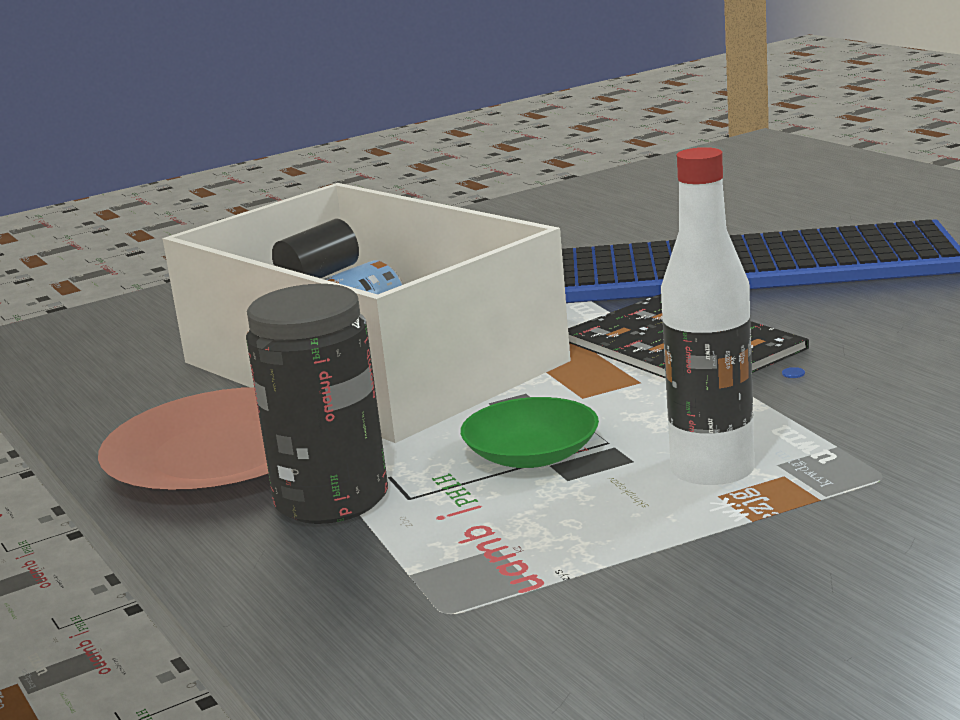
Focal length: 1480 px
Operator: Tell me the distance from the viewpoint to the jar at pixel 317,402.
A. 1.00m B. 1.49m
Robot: A
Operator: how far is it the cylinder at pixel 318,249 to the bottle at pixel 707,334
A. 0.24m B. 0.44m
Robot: B
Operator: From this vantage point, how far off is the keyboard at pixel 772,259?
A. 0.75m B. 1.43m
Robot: B
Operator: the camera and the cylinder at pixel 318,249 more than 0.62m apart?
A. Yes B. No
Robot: A
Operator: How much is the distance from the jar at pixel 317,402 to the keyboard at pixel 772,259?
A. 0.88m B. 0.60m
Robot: B
